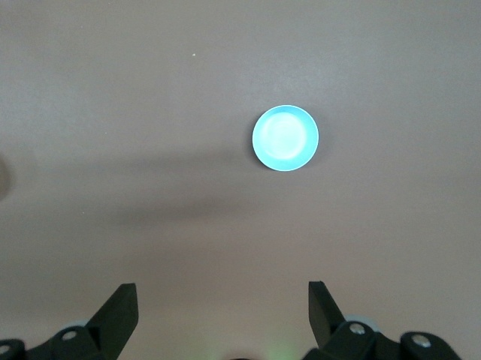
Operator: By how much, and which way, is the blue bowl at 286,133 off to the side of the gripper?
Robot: Should be 10.0 cm to the right.
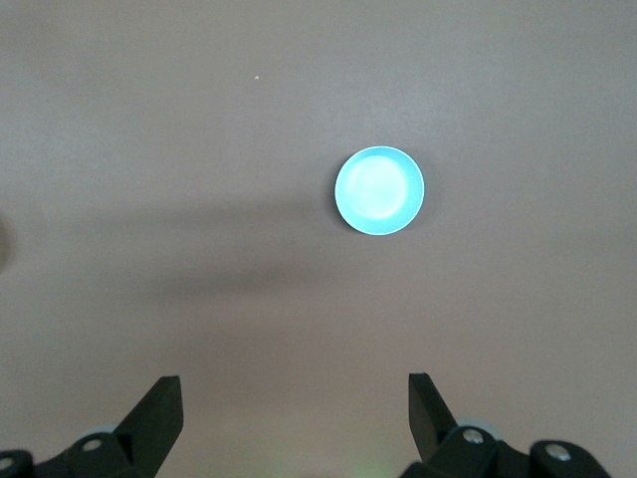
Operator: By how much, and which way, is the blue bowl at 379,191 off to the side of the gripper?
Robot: Should be 9.9 cm to the right.
